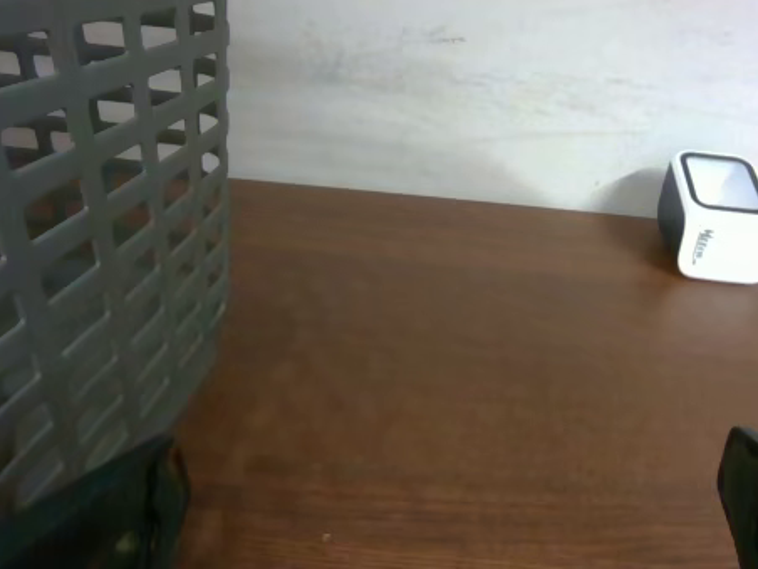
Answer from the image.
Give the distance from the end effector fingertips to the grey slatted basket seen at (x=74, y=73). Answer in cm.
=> 17 cm
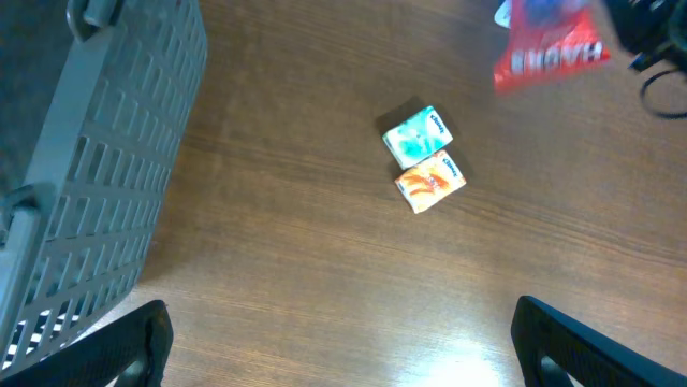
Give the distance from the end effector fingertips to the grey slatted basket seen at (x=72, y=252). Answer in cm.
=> 23 cm
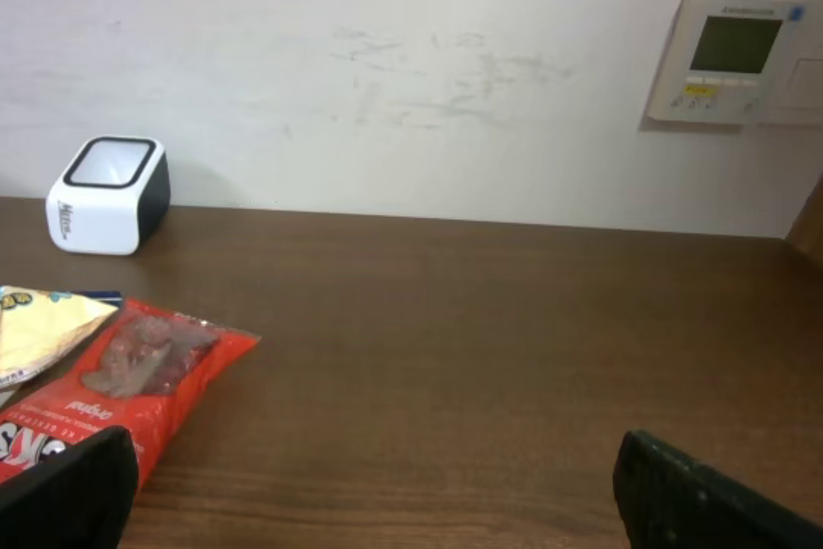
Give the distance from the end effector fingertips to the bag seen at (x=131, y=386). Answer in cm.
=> 25 cm
